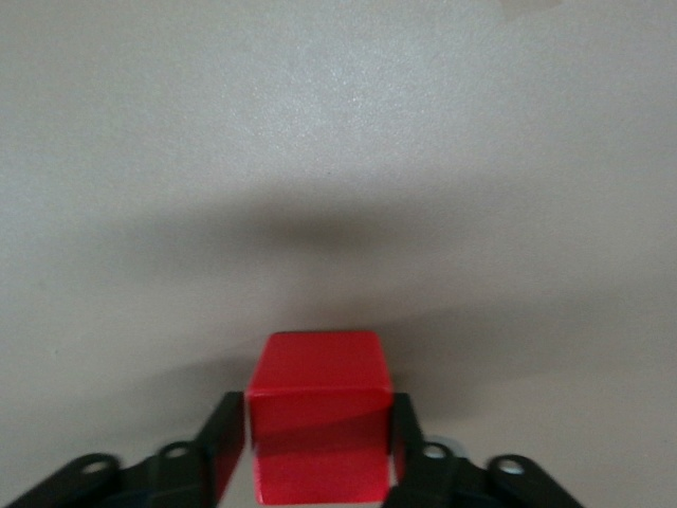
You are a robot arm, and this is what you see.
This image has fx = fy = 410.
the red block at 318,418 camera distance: 14 centimeters.
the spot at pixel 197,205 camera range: 17 centimeters.
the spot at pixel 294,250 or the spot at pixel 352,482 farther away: The spot at pixel 294,250.
